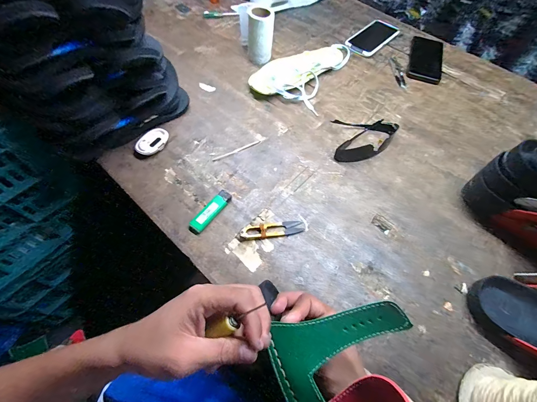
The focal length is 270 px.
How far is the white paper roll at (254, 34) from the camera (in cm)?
61.8
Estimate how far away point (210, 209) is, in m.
0.433
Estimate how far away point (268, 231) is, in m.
0.424
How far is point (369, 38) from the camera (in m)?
0.699
